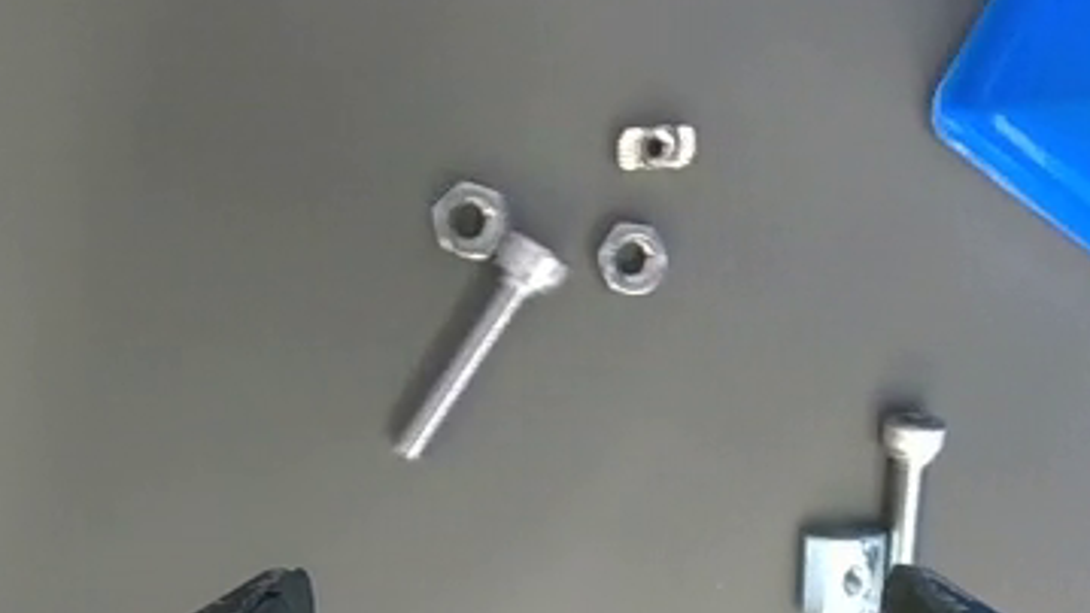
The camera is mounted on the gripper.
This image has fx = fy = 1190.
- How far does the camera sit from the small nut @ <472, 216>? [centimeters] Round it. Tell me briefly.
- 23 centimetres or so.
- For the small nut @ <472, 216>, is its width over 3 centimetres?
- No.
